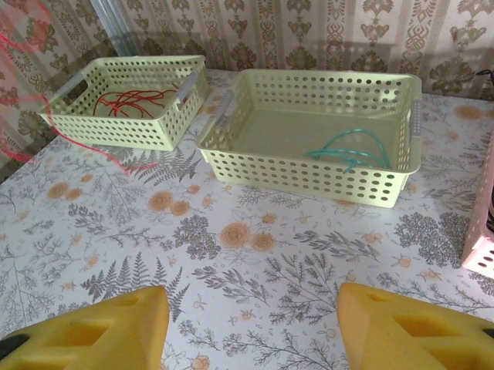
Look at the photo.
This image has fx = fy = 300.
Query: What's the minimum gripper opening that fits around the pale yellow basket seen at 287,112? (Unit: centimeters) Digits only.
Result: 29.1
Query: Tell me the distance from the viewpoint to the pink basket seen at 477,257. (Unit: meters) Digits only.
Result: 0.315
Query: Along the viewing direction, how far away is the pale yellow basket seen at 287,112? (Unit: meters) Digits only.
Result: 0.573
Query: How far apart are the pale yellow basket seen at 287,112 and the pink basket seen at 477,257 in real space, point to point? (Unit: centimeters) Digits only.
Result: 37.6
